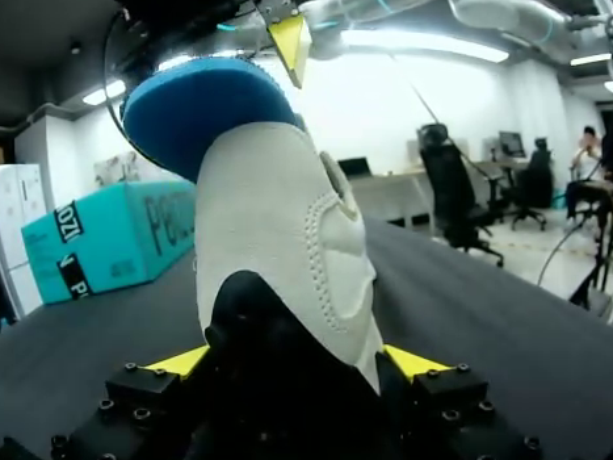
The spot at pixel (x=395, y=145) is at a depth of 325 cm.
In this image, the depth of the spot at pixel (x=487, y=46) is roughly 267 cm.
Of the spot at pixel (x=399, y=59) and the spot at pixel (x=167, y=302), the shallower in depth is the spot at pixel (x=167, y=302).
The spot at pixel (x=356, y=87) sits 310 cm from the camera.
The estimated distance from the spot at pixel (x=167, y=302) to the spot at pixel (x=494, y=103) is 487 cm.
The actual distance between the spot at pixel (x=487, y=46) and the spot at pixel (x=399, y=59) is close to 143 cm.
